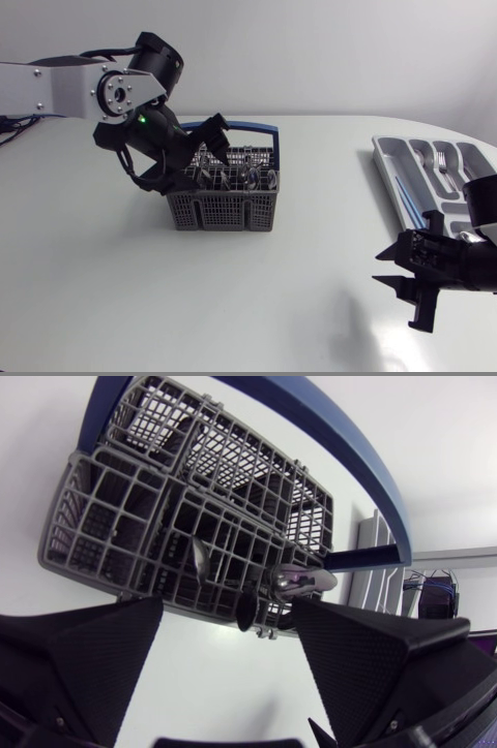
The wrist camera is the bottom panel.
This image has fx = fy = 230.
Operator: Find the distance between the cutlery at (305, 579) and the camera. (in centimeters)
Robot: The cutlery at (305, 579) sits about 16.4 cm away.
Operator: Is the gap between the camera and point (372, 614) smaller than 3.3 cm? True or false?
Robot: false
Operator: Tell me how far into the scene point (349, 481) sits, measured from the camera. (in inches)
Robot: 20.3 in.
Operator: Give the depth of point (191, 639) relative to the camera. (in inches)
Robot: I'd estimate 10.2 in.
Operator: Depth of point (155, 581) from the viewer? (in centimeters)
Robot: Depth: 12.2 cm.
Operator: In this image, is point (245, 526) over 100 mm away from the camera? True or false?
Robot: true
